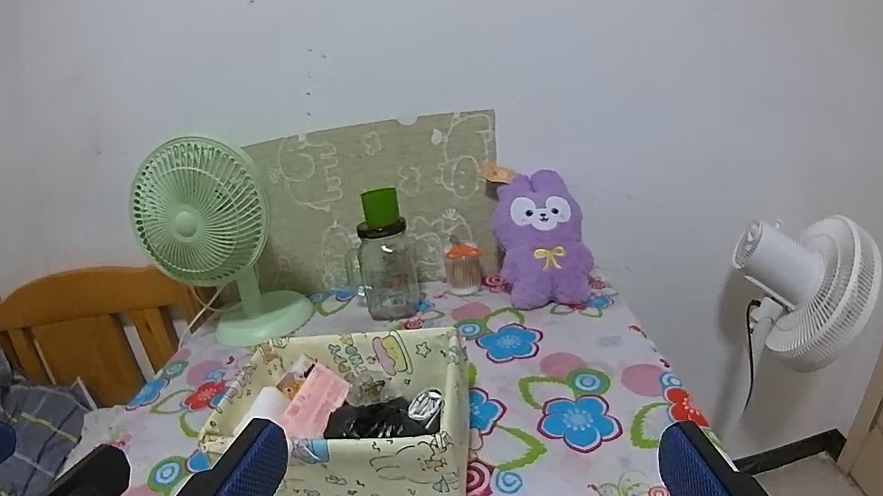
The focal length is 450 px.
Would the lens need a shorter focus distance for the white fan than for the pink packet at pixel (323, 393)? no
A shout from the camera bounces off each object. Which of the pink packet at pixel (323, 393) or the purple plush sends its echo back quicker? the pink packet
If the camera rolled a full turn around its lens axis, which side of the image would the white fan be on, left or right? right
Which way should a wrist camera swing, right or left, to re-center its view from the green cap at pixel (380, 205) to the white fan? right
If the photo were a map with north at the top, would the green cap at pixel (380, 205) be north of the white fan? yes
If the box drawn around the green cap at pixel (380, 205) is expanded until it covers the purple plush too, which vertical edge of the box stays where it was, the left or right one? left
